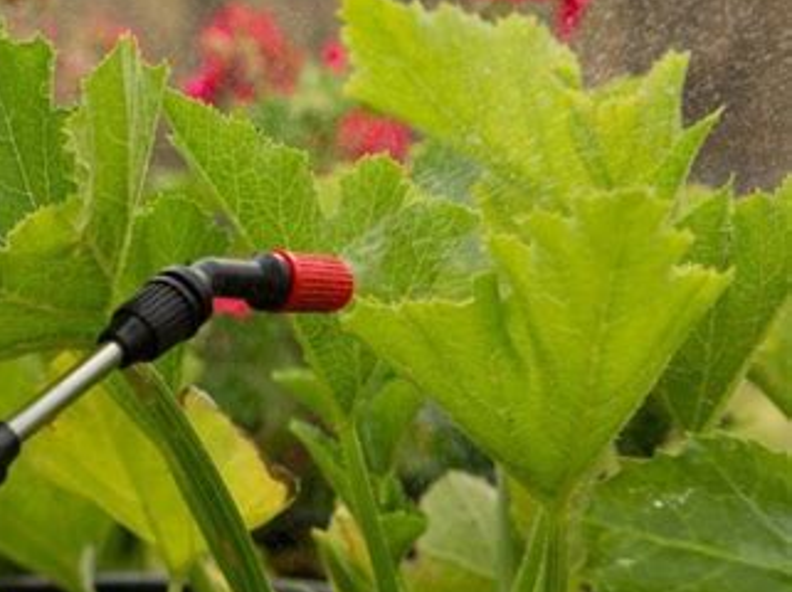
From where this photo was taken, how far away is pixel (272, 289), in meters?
1.3

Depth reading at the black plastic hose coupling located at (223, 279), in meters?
1.3

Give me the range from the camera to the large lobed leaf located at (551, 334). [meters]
1.2

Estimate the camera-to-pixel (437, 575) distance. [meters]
1.7

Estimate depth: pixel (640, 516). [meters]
1.2

